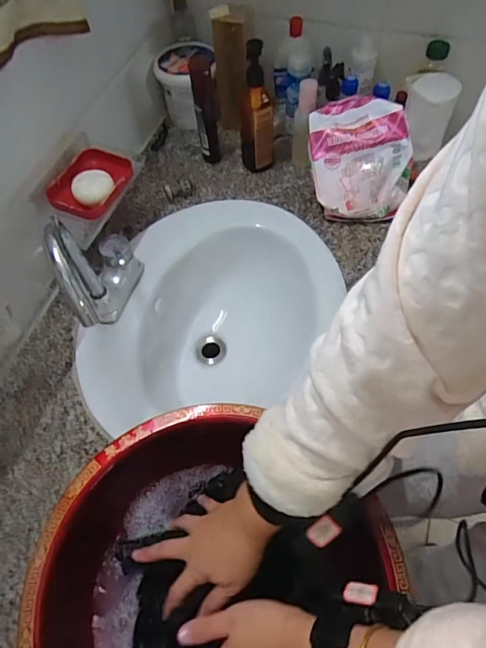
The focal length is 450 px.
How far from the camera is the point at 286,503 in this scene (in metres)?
0.379

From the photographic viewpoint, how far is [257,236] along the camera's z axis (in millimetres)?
879

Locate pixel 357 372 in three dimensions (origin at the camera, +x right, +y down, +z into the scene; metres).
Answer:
(0.077, 0.033, 0.301)

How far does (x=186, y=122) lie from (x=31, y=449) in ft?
2.569

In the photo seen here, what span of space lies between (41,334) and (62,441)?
201 mm

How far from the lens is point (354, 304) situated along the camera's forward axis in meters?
0.322

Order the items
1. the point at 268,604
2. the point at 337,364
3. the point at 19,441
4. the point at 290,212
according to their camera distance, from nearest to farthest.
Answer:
1. the point at 337,364
2. the point at 268,604
3. the point at 19,441
4. the point at 290,212

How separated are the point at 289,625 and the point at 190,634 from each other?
0.346 ft

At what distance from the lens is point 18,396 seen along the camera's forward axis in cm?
70.2

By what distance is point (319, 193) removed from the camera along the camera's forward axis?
0.822m

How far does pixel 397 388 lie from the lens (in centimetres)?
29.7

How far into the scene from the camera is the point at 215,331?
89.8 centimetres

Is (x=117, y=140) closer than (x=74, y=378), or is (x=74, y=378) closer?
(x=74, y=378)

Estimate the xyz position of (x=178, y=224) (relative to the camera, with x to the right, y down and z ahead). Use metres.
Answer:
(-0.125, -0.194, 0.873)

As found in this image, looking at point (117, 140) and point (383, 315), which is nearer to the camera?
point (383, 315)

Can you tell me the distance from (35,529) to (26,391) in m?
0.211

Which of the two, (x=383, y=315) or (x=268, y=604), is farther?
(x=268, y=604)

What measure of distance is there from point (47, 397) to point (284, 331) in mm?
456

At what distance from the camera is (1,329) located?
59.6 centimetres

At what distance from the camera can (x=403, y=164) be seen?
779 mm

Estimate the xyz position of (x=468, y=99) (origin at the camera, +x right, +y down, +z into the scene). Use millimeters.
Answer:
(424, -422, 844)

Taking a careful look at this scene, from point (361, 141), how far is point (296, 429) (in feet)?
1.995

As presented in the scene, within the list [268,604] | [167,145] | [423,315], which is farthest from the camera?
[167,145]
